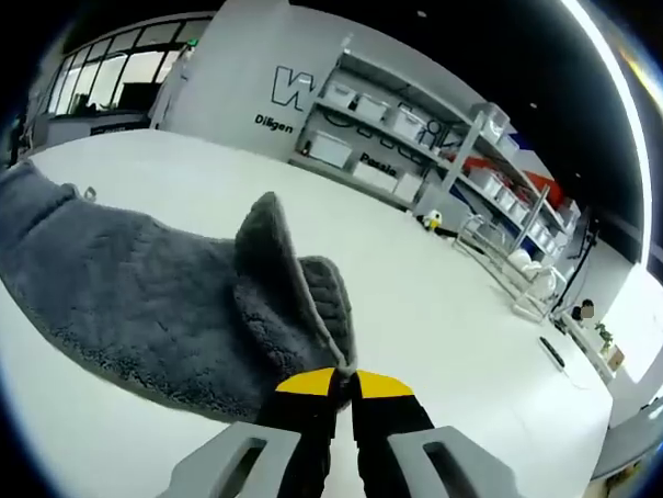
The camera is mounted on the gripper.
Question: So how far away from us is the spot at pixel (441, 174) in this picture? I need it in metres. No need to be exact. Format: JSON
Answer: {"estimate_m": 2.6}

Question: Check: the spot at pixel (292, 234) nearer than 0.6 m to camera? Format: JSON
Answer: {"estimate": true}

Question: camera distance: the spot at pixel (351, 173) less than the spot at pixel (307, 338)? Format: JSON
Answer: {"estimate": false}

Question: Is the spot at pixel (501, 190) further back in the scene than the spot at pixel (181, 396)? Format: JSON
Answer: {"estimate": true}

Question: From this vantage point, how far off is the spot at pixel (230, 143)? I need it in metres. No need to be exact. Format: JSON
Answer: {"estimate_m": 2.3}

